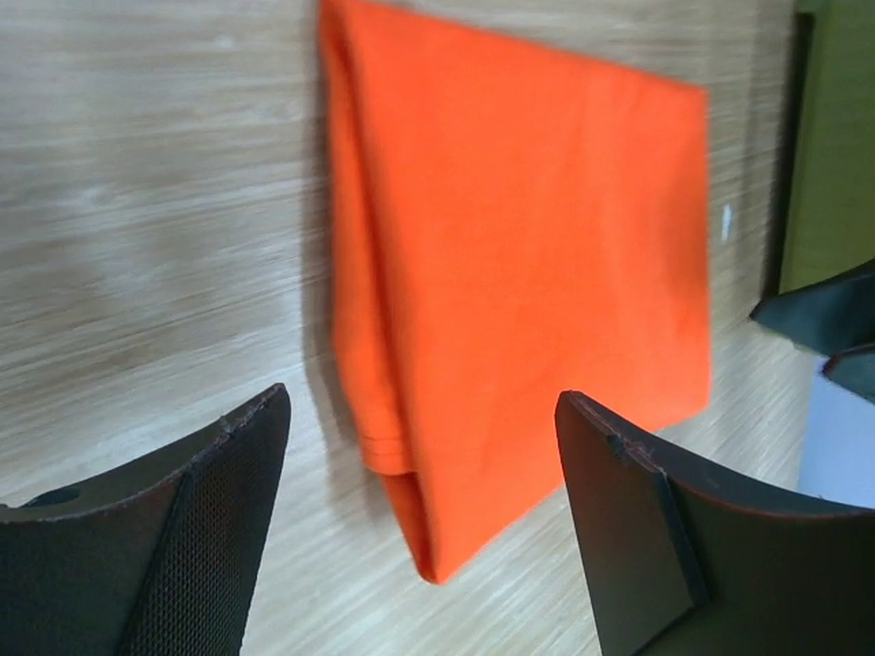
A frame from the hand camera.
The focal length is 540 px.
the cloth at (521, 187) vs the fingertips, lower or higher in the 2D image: Higher
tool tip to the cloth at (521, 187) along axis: 10.2 centimeters
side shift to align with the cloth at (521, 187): Right 3.8 centimeters
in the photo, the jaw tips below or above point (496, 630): Above
